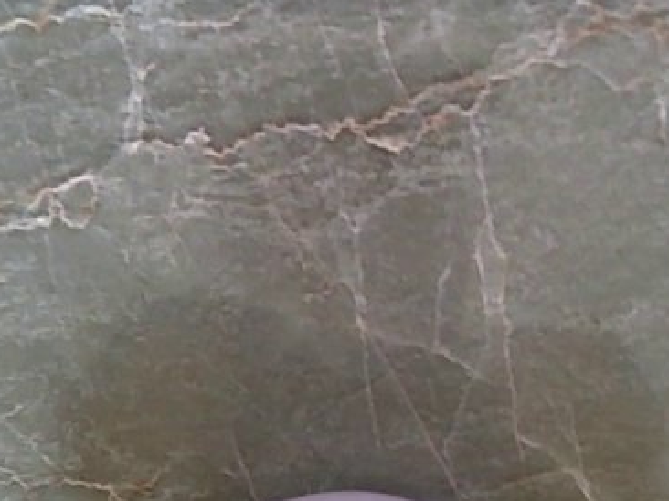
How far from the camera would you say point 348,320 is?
Around 87 mm
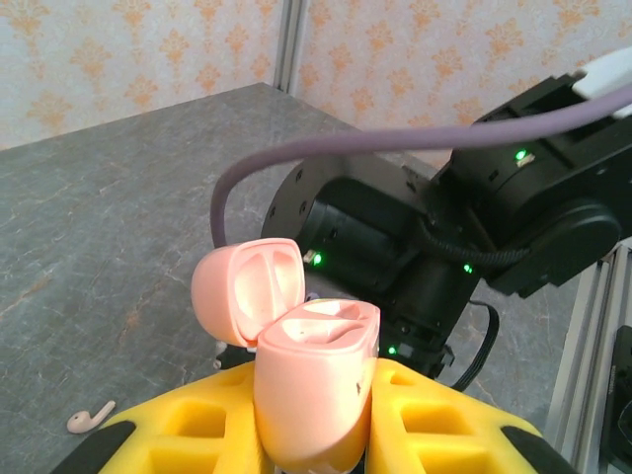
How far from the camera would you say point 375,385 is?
Around 78 mm
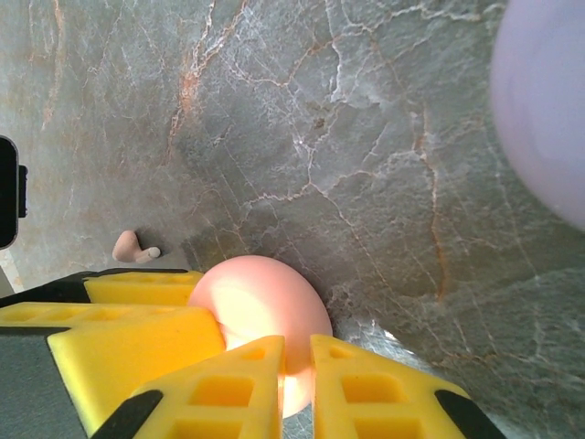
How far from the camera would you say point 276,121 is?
Around 100 mm
